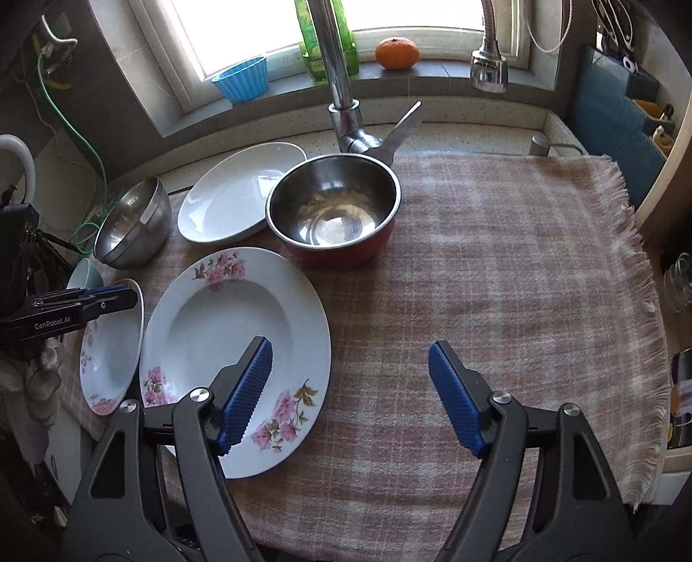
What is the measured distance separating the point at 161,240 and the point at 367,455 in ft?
1.135

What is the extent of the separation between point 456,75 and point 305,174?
325 millimetres

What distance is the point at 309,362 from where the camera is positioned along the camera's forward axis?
0.176 m

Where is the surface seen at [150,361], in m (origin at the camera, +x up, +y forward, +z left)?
(-0.087, 0.200, 0.195)

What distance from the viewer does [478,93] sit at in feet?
1.077

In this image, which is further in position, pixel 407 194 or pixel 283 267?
pixel 407 194

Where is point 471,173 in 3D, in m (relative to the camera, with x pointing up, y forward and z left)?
(0.117, 0.273, -0.145)

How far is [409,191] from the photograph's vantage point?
0.883 ft

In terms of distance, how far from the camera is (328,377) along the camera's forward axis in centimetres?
16.6

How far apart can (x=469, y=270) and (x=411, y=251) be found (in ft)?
0.179

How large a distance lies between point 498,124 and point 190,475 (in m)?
0.535

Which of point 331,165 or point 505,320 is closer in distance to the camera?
point 505,320

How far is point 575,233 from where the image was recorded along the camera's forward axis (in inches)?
8.07

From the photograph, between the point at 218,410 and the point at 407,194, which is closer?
the point at 218,410

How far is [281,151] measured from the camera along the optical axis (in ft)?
1.063

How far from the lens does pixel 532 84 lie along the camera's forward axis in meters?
0.287

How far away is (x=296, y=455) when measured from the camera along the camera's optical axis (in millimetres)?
166

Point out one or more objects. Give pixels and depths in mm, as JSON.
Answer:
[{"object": "checked cloth", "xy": [497, 268], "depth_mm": 209}]
